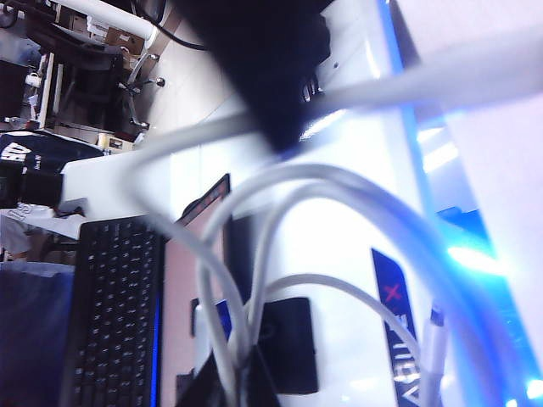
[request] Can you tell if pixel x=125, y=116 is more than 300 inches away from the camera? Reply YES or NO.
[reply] NO
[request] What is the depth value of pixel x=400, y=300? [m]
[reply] It's roughly 0.298 meters from the lens.
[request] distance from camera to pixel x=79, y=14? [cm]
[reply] Roughly 373.6 centimeters.
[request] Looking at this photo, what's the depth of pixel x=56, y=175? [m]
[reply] It's 0.753 meters away.
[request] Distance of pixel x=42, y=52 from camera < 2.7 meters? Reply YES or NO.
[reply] NO
